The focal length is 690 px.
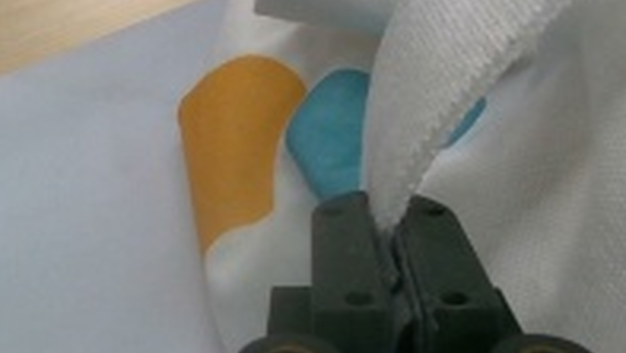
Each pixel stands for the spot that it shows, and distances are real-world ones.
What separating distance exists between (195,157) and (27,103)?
87 mm

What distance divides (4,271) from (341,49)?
13.7 centimetres

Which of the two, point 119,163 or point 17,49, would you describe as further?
point 17,49

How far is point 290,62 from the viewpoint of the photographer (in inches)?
8.82

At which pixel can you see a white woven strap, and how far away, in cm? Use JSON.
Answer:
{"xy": [465, 30], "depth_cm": 9.0}

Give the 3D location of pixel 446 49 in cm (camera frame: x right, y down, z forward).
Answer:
(1.8, -1.7, 9.2)

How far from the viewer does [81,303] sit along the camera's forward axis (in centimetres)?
23.1

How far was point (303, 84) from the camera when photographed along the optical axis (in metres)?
0.220

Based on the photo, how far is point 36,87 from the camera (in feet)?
0.925

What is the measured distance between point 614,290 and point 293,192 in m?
0.103

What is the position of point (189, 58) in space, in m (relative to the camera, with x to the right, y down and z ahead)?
(-0.053, -0.050, 0.298)

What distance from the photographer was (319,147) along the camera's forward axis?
185 millimetres

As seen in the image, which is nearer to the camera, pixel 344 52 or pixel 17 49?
pixel 344 52

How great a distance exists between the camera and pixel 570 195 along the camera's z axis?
0.383ft

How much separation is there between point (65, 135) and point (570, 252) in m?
0.219

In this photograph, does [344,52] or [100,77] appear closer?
[344,52]

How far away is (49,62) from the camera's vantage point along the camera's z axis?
291mm

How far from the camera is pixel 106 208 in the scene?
25.2 centimetres
